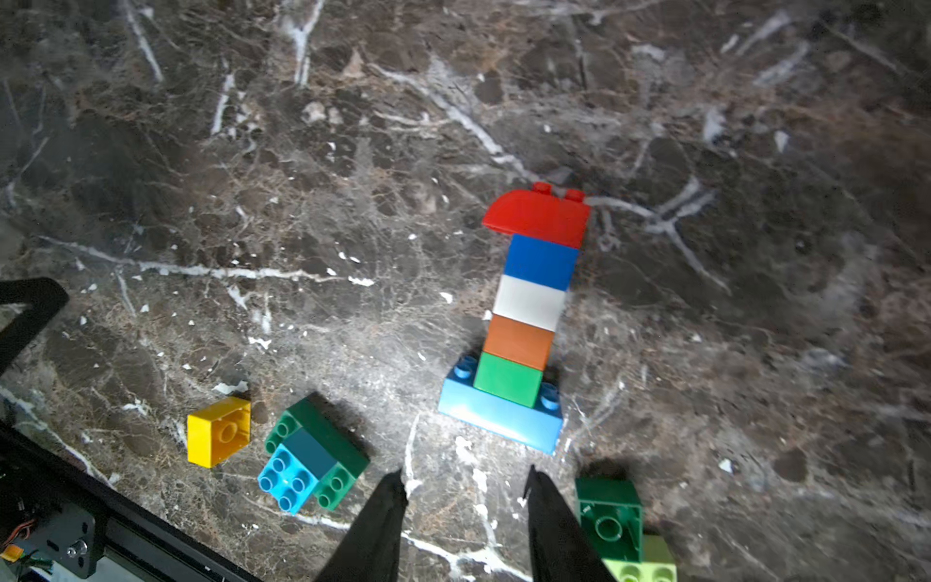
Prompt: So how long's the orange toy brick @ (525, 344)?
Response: around 3.1 cm

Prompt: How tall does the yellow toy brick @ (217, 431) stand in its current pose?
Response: around 3.1 cm

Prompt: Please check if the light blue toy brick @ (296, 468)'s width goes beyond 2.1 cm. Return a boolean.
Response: true

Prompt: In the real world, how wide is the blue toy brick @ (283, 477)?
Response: around 3.1 cm

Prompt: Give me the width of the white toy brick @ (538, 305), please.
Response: around 1.9 cm

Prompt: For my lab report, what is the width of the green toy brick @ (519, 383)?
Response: around 1.8 cm

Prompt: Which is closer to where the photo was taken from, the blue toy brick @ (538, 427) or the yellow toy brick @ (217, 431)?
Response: the blue toy brick

